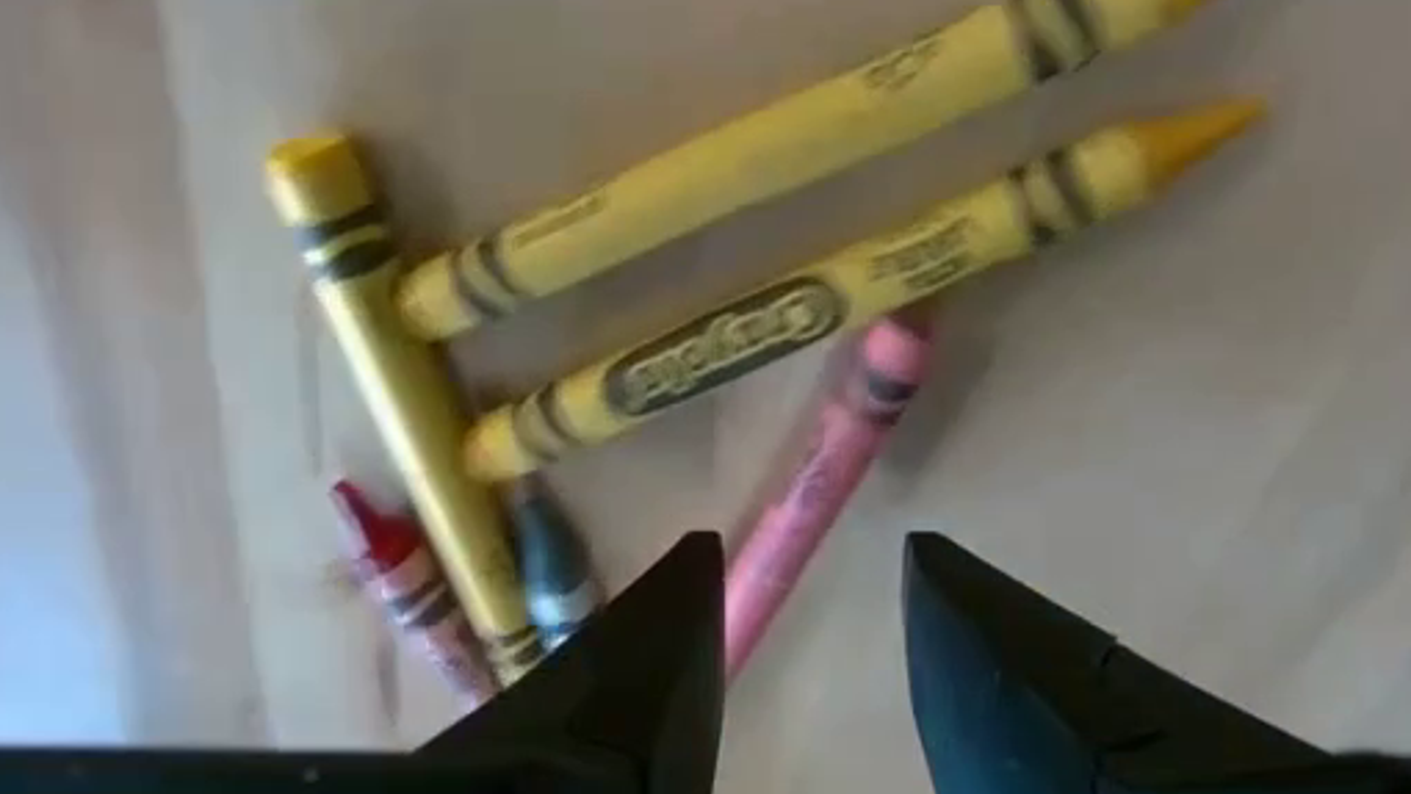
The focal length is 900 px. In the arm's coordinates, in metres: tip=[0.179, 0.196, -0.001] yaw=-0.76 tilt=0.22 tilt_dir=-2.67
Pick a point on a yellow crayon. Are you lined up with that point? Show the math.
Yellow crayon: pixel (1096, 178)
Where the gripper would land: (824, 533)
Offset right in the image ~ 0.025 m
Offset up in the image ~ 0.048 m
Image right, in the arm's axes = (cos(yaw), sin(yaw)) = (cos(-0.76), sin(-0.76)) = (0.725, -0.689)
Image up, in the arm's axes = (-sin(yaw), cos(yaw)) = (0.689, 0.725)
Move = offset right * image right + offset up * image up = 0.025 * (0.725, -0.689) + 0.048 * (0.689, 0.725) = (0.051, 0.018) m
Target = tip + move = (0.179, 0.196) + (0.051, 0.018) = (0.230, 0.214) m
Distance to move = sqrt(0.051**2 + 0.018**2) = 0.054 m
Lined up (within 0.02 m)? 0.054 >= 0.02, so no
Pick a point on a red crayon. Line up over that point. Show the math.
Red crayon: pixel (394, 562)
Where the gripper would land: (824, 533)
Offset right in the image ~ -0.057 m
Offset up in the image ~ -0.003 m
Image right, in the arm's axes = (cos(yaw), sin(yaw)) = (cos(-0.76), sin(-0.76)) = (0.725, -0.689)
Image up, in the arm's axes = (-sin(yaw), cos(yaw)) = (0.689, 0.725)
Move = offset right * image right + offset up * image up = -0.057 * (0.725, -0.689) + (-0.003) * (0.689, 0.725) = (-0.043, 0.037) m
Target = tip + move = (0.179, 0.196) + (-0.043, 0.037) = (0.136, 0.233) m
Distance to move = sqrt((-0.043)**2 + 0.037**2) = 0.057 m
Already lined up (within 0.02 m)? 0.057 >= 0.02, so no
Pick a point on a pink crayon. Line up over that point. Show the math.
Pink crayon: pixel (861, 410)
Where the gripper would land: (824, 533)
Offset right in the image ~ 0.003 m
Offset up in the image ~ 0.018 m
Image right, in the arm's axes = (cos(yaw), sin(yaw)) = (cos(-0.76), sin(-0.76)) = (0.725, -0.689)
Image up, in the arm's axes = (-sin(yaw), cos(yaw)) = (0.689, 0.725)
Move = offset right * image right + offset up * image up = 0.003 * (0.725, -0.689) + 0.018 * (0.689, 0.725) = (0.015, 0.011) m
Target = tip + move = (0.179, 0.196) + (0.015, 0.011) = (0.194, 0.207) m
Distance to move = sqrt(0.015**2 + 0.011**2) = 0.019 m
Already lined up (within 0.02 m)? 0.019 < 0.02, so yes
